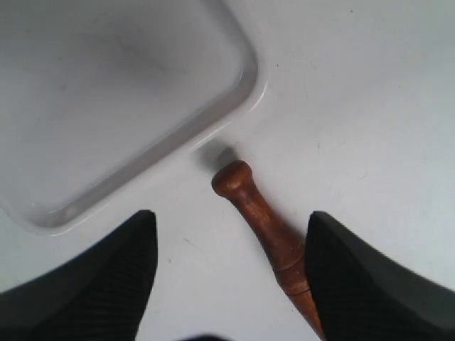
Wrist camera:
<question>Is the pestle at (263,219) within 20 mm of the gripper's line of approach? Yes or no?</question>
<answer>no</answer>
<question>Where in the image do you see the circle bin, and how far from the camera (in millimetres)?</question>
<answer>not found</answer>
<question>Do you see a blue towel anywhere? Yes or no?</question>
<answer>no</answer>
